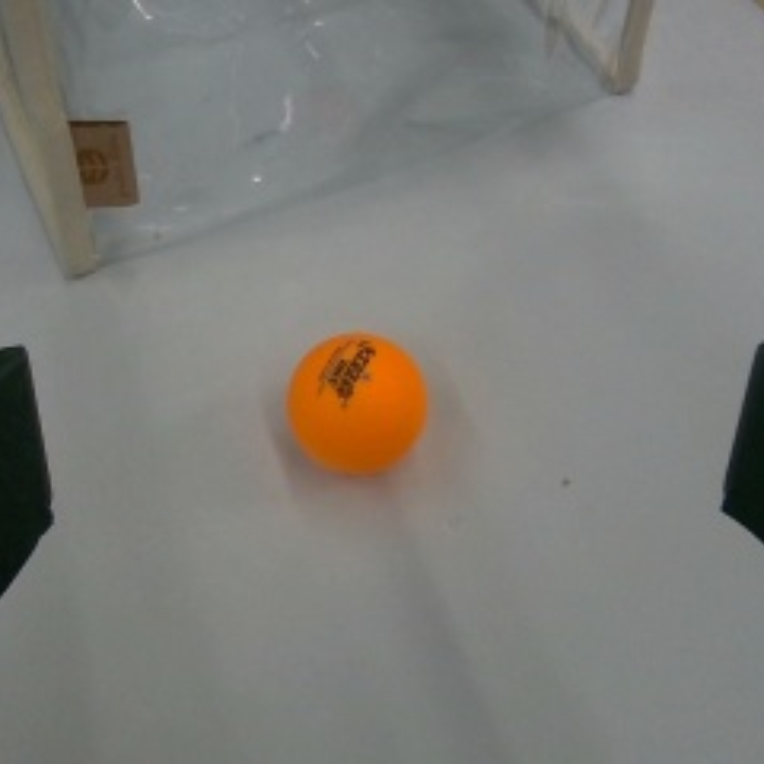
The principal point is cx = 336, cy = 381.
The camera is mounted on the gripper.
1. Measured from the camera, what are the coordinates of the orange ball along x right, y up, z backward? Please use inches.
[0.2, -0.1, -7.2]
